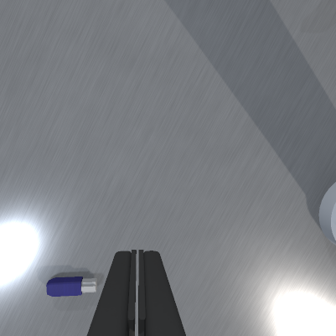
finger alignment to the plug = 2.8 inches to the left; 4.5 inches down
